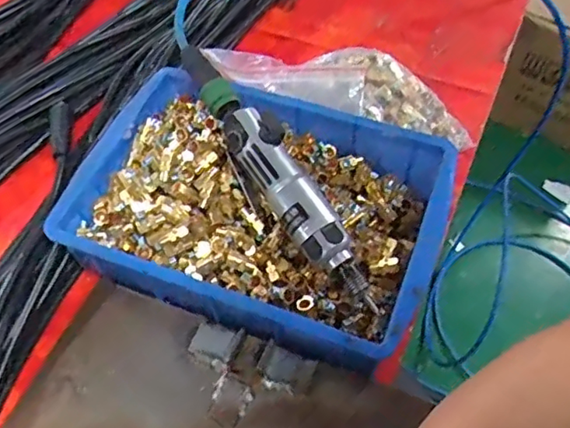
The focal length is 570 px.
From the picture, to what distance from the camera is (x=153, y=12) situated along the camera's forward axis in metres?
0.650

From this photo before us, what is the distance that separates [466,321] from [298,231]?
131.8 centimetres

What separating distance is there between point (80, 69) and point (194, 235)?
28.8cm

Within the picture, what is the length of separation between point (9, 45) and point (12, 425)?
0.430 m

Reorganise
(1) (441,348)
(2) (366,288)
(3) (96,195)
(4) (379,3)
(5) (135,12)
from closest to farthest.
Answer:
1. (2) (366,288)
2. (3) (96,195)
3. (5) (135,12)
4. (4) (379,3)
5. (1) (441,348)

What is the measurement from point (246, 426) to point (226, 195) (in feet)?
0.611

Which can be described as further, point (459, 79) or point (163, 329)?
point (459, 79)

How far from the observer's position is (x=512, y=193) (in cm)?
149.7

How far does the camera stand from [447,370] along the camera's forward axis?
1.222 metres

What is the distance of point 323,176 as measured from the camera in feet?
1.659

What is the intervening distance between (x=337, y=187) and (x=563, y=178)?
4.703ft

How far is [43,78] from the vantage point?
25.19 inches

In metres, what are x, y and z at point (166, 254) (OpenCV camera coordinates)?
(-0.096, 0.033, 0.460)

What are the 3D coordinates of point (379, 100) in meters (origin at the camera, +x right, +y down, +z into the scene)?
(0.091, -0.108, 0.540)

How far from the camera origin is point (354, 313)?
434mm

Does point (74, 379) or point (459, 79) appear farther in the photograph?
point (459, 79)

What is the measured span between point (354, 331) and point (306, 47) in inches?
15.60

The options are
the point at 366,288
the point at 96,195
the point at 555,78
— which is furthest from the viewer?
the point at 555,78

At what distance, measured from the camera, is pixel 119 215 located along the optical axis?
0.469 m

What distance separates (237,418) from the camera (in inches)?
17.09

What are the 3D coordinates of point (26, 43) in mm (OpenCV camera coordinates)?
(-300, -198, 657)

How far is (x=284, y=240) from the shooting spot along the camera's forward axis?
463mm

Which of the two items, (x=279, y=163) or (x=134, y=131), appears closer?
(x=279, y=163)
